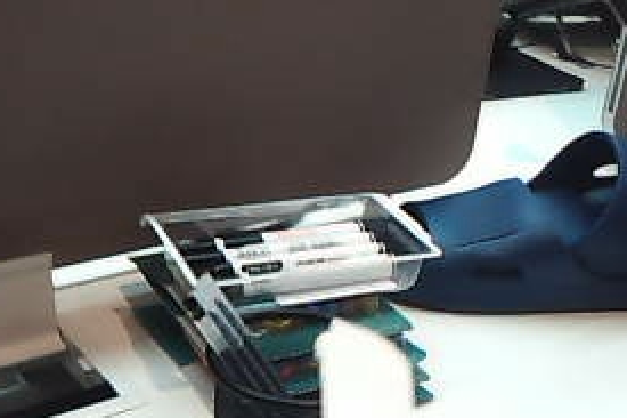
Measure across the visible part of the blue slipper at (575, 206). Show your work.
Actual span ≈ 13.5 cm
Opposite edges: (574, 140), (579, 309)
Span in the image = √((579 - 574)² + (309 - 140)²) = 169 px
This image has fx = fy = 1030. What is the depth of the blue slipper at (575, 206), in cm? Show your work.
Depth = focal length × actual span / span in the image = 1030 × 13.5 / 169 = 82.3 cm
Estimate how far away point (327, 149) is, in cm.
84.1
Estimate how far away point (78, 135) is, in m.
0.700
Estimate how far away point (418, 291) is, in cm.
76.8
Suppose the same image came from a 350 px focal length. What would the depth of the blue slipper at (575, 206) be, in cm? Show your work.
Depth = focal length × actual span / span in the image = 350 × 13.5 / 169 = 28.0 cm
